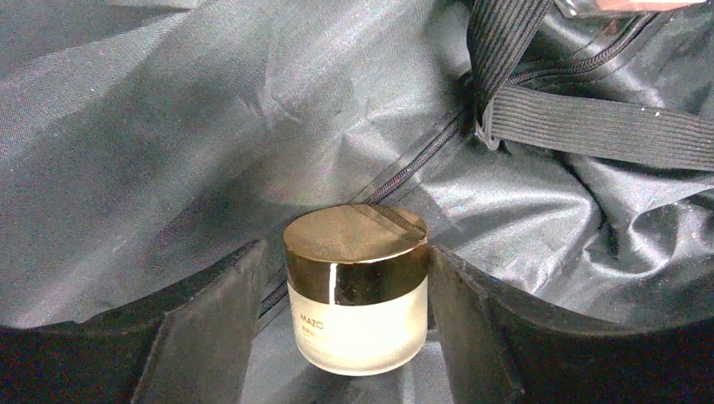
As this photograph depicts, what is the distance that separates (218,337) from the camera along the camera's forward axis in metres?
0.10

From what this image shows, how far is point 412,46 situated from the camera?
142 mm

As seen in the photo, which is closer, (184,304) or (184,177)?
(184,304)

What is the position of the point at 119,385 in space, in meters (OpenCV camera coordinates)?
(-0.037, 0.029, 0.058)

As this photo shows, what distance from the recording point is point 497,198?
6.53 inches

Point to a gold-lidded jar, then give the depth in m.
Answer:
(356, 290), 0.119 m

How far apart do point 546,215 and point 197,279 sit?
0.15m

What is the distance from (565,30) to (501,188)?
66mm

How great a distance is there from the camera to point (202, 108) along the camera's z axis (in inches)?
5.05

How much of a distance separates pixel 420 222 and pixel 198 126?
9.0cm

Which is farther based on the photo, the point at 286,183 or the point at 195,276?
the point at 286,183

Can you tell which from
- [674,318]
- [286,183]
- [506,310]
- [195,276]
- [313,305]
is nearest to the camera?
[506,310]

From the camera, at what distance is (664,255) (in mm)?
207

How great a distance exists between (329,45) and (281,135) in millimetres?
37

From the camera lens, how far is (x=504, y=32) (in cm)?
12.0

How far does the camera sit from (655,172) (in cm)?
15.6

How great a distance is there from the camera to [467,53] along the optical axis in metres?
0.15

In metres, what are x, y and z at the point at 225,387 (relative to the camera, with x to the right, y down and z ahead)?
(-0.035, 0.052, 0.102)
